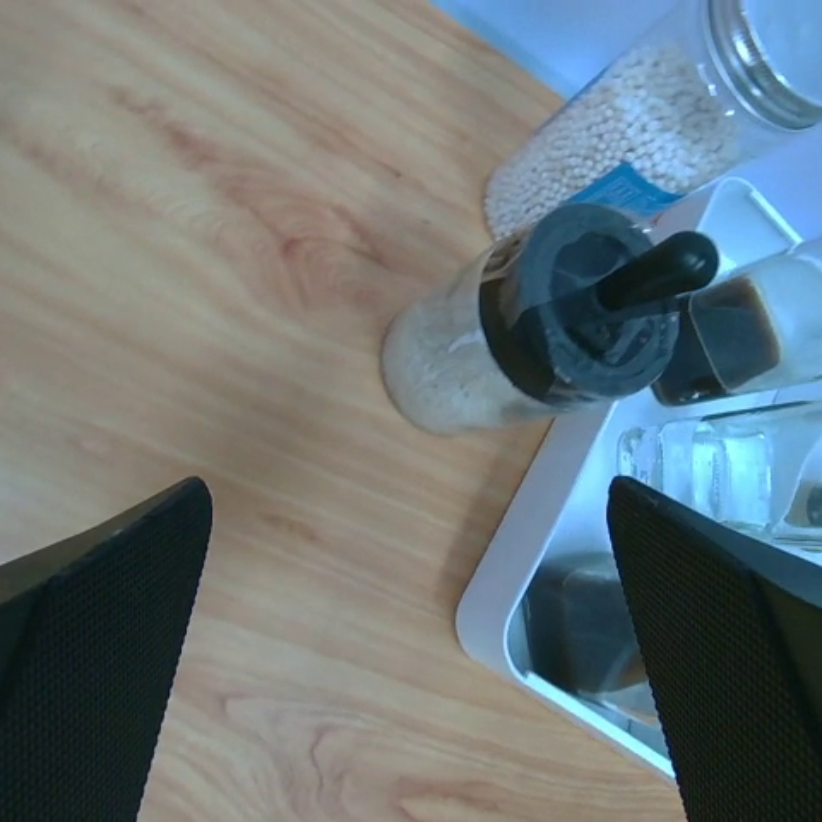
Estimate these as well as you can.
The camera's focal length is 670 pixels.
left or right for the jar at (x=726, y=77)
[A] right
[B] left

[A] right

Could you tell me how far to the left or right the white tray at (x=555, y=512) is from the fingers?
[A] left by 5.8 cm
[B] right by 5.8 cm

[B] right by 5.8 cm

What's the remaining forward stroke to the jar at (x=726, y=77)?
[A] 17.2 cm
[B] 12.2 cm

[B] 12.2 cm

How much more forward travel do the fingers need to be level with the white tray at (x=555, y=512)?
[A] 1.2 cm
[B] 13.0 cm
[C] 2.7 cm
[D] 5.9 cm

[D] 5.9 cm

